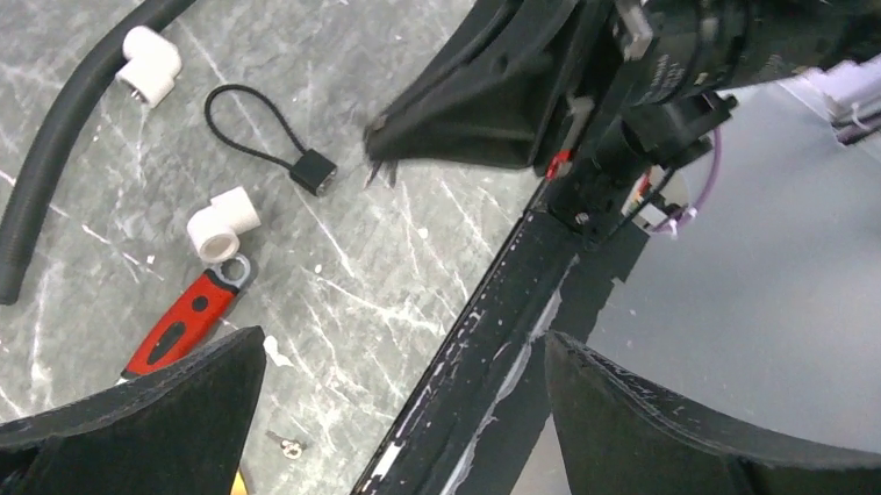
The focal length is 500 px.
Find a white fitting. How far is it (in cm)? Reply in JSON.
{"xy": [151, 69], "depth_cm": 43.3}
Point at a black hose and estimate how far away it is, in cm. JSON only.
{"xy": [77, 99], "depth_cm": 42.7}
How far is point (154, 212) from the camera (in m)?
0.439
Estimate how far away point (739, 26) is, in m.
0.197
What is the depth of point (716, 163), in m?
0.584
